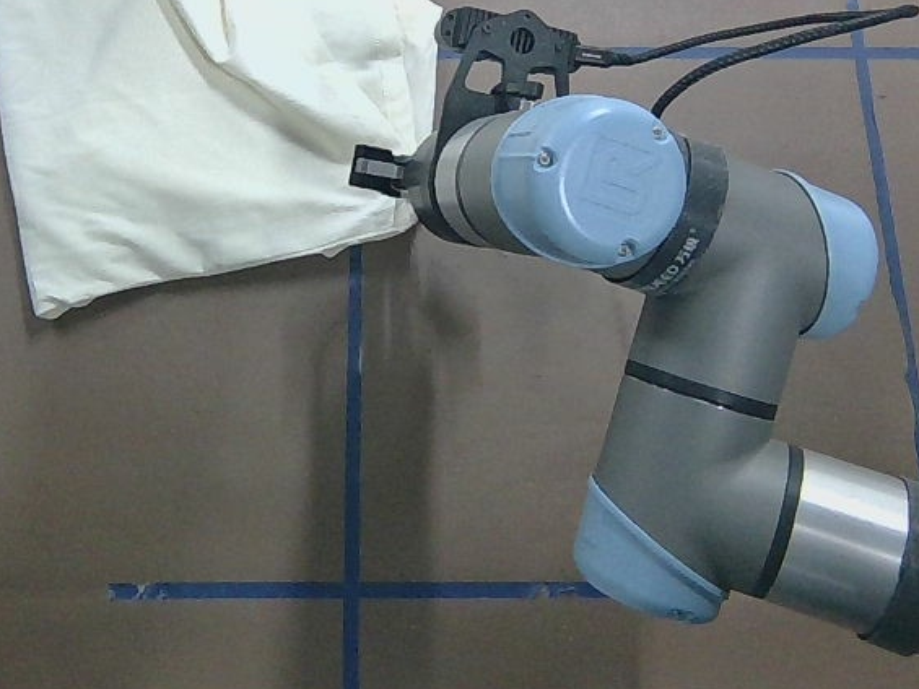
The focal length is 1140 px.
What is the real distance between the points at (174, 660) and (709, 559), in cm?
38.0
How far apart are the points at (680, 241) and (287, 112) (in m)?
0.413
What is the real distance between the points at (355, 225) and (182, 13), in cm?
22.4
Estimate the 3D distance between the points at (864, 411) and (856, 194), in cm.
16.5
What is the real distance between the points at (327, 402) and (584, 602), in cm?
21.8
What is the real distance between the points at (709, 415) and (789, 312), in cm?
6.2
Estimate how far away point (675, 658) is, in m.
0.743
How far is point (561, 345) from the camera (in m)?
0.819
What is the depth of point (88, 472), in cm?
78.6
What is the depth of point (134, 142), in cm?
84.5
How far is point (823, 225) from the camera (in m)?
0.542
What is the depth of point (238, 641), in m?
0.743
